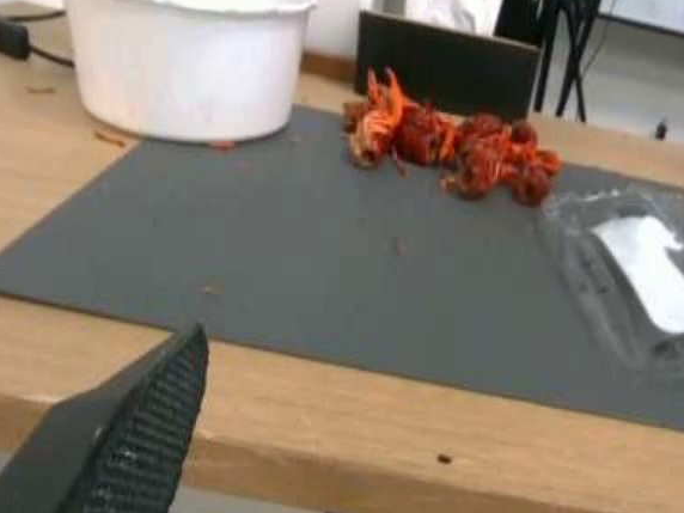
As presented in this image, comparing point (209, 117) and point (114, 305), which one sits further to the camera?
point (209, 117)

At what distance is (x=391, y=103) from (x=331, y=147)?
0.220 feet

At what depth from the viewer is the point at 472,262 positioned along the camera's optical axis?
39.7 centimetres

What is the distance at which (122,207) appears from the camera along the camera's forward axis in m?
0.391

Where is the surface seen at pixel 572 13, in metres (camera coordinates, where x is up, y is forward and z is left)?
(0.627, 1.951, -0.793)

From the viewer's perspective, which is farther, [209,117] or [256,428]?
[209,117]

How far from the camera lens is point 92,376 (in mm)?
261

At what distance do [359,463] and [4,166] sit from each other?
318mm

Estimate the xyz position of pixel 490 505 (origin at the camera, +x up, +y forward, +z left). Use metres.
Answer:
(-0.076, 0.233, -0.061)

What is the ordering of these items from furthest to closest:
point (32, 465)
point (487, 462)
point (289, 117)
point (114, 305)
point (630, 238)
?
point (289, 117) → point (630, 238) → point (114, 305) → point (487, 462) → point (32, 465)

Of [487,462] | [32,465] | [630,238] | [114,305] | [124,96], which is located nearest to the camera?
[32,465]

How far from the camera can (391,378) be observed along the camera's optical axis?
11.14 inches

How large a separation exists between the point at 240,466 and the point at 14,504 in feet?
0.551

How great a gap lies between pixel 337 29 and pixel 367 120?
1.017ft

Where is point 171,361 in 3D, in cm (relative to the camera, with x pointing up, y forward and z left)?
(-1.4, 10.3, 2.9)

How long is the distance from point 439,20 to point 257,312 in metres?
0.538

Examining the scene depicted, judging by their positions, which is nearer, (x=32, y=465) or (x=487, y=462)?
(x=32, y=465)

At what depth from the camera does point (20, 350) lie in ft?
0.882

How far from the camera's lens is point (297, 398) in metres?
0.264

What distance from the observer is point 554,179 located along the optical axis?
22.66 inches

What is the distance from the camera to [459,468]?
240 mm

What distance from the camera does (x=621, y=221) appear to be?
41.7 cm

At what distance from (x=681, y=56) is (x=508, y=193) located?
8.853 ft
